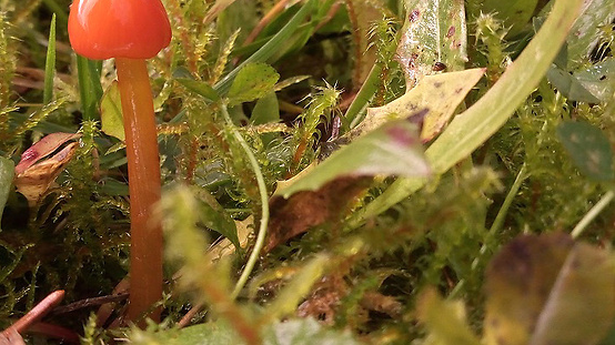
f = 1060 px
How far off is the leaf with purple spot seen at (435, 12) from whoever took this picture? (in centimetres)
18.0 centimeters
Can you estimate how far the grass blade seen at (83, 64) is from the green leaf seen at (504, 88)? (in centimetres)
7.8 centimeters
For the log: distance between the orange mushroom cap seen at (118, 13) and the leaf with purple spot seen at (435, 12)? (in centimetres)
5.7 centimeters
Tell which is farther away: the yellow stem seen at (142, 188) or the grass blade seen at (83, 64).
the grass blade
In three-dimensional space, how far apart are the yellow stem seen at (142, 188) and pixel (97, 1)? (in centimetres)
3.0 centimeters
